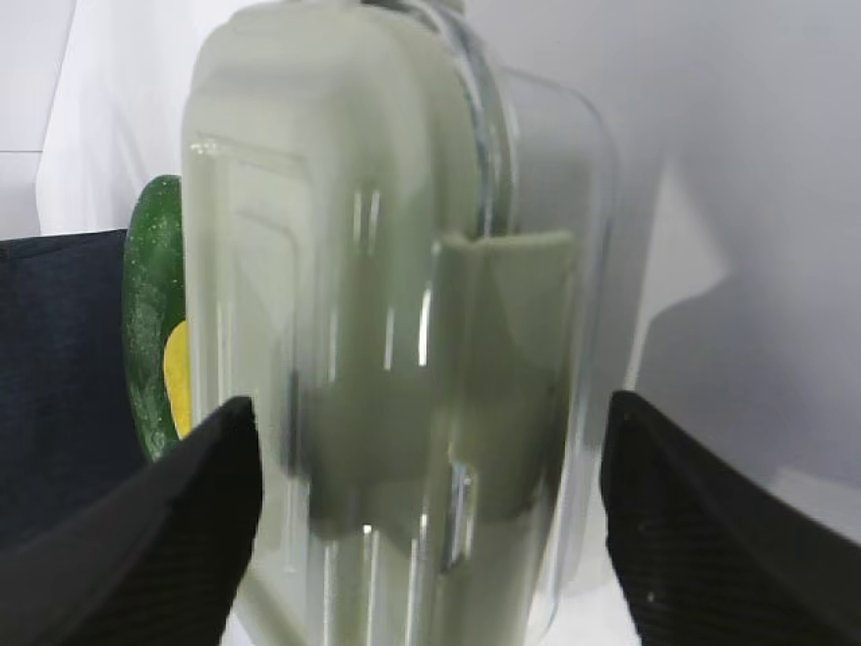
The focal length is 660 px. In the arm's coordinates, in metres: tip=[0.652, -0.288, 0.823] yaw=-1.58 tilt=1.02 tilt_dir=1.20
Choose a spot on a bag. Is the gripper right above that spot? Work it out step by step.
Bag: pixel (61, 378)
Spot straight below the gripper: (427, 437)
Gap right in the image ≈ -0.319 m
Gap up in the image ≈ -0.049 m (as if seen from straight overhead; perspective puts the point's pixel above the landing spot)
Image right, in the arm's axes = (cos(yaw), sin(yaw)) = (cos(-1.58), sin(-1.58)) = (-0.009, -1.000)
Image up, in the arm's axes = (-sin(yaw), cos(yaw)) = (1.000, -0.009)
Move = gap right × image right + gap up × image up = -0.319 × (-0.009, -1.000) + (-0.049) × (1.000, -0.009) = (-0.046, 0.319) m
Goal = tip + move = (0.652, -0.288) + (-0.046, 0.319) = (0.606, 0.031) m
Distance to move = √((-0.046)² + 0.319²) = 0.322 m
Lined up (within 0.02 m)? 0.322 ≥ 0.02, so no
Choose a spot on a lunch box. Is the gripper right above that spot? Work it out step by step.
Lunch box: pixel (390, 335)
Spot straight below the gripper: (427, 437)
Gap right in the image ≈ 0.020 m (as if seen from straight overhead; perspective puts the point's pixel left of the landing spot)
Gap up in the image ≈ 0.023 m
Image right, in the arm's axes = (cos(yaw), sin(yaw)) = (cos(-1.58), sin(-1.58)) = (-0.009, -1.000)
Image up, in the arm's axes = (-sin(yaw), cos(yaw)) = (1.000, -0.009)
Move = gap right × image right + gap up × image up = 0.020 × (-0.009, -1.000) + 0.023 × (1.000, -0.009) = (0.023, -0.020) m
Goal = tip + move = (0.652, -0.288) + (0.023, -0.020) = (0.675, -0.308) m
Distance to move = √(0.023² + (-0.020)²) = 0.030 m
Lined up (within 0.02 m)? 0.030 ≥ 0.02, so no
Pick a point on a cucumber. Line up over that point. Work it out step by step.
Cucumber: pixel (152, 310)
Spot straight below the gripper: (427, 437)
Gap right in the image ≈ -0.222 m
Gap up in the image ≈ -0.002 m
Image right, in the arm's axes = (cos(yaw), sin(yaw)) = (cos(-1.58), sin(-1.58)) = (-0.009, -1.000)
Image up, in the arm's axes = (-sin(yaw), cos(yaw)) = (1.000, -0.009)
Move = gap right × image right + gap up × image up = -0.222 × (-0.009, -1.000) + (-0.002) × (1.000, -0.009) = (0.000, 0.222) m
Goal = tip + move = (0.652, -0.288) + (0.000, 0.222) = (0.652, -0.066) m
Distance to move = √(0.000² + 0.222²) = 0.222 m
Lined up already (within 0.02 m)? 0.222 ≥ 0.02, so no
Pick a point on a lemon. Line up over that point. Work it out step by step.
Lemon: pixel (175, 378)
Spot straight below the gripper: (427, 437)
Gap right in the image ≈ -0.161 m
Gap up in the image ≈ -0.020 m (as if seen from straight overhead; perspective puts the point's pixel above the landing spot)
Image right, in the arm's axes = (cos(yaw), sin(yaw)) = (cos(-1.58), sin(-1.58)) = (-0.009, -1.000)
Image up, in the arm's axes = (-sin(yaw), cos(yaw)) = (1.000, -0.009)
Move = gap right × image right + gap up × image up = -0.161 × (-0.009, -1.000) + (-0.020) × (1.000, -0.009) = (-0.019, 0.161) m
Goal = tip + move = (0.652, -0.288) + (-0.019, 0.161) = (0.633, -0.127) m
Distance to move = √((-0.019)² + 0.161²) = 0.162 m
Lined up already (within 0.02 m)? 0.162 ≥ 0.02, so no
